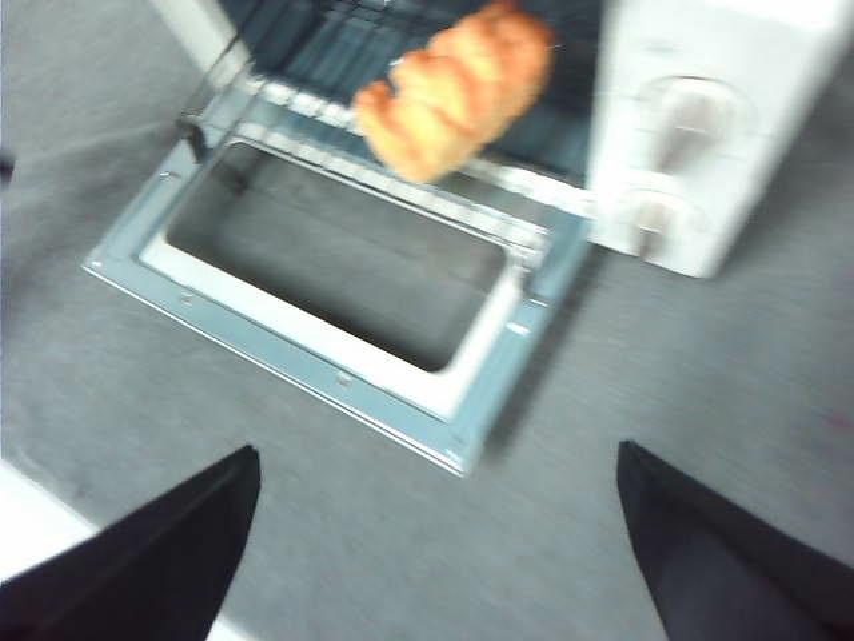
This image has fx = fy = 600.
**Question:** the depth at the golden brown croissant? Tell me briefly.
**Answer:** The depth is 12.0 inches.

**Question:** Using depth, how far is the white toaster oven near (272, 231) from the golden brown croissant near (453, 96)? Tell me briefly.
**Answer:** ~7.6 inches

